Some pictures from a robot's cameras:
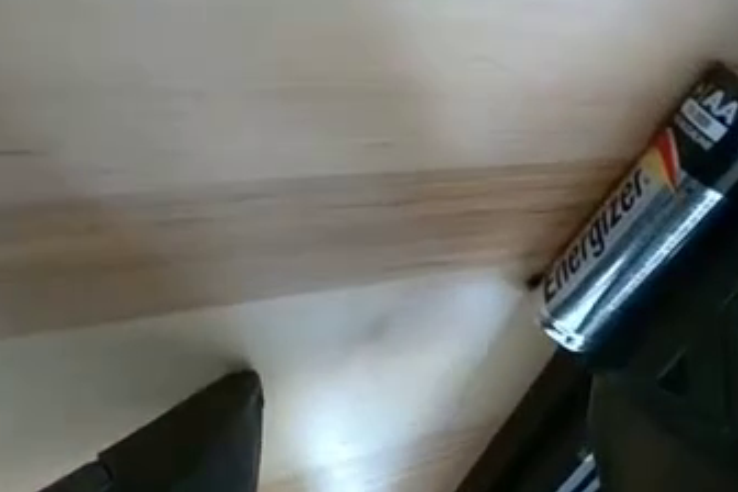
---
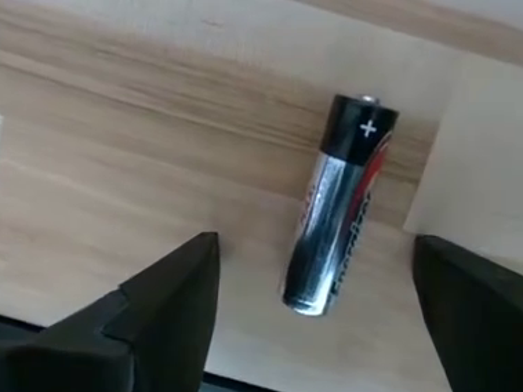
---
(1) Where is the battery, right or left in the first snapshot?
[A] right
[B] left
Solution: [A]
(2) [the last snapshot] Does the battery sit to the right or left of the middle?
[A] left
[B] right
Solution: [B]
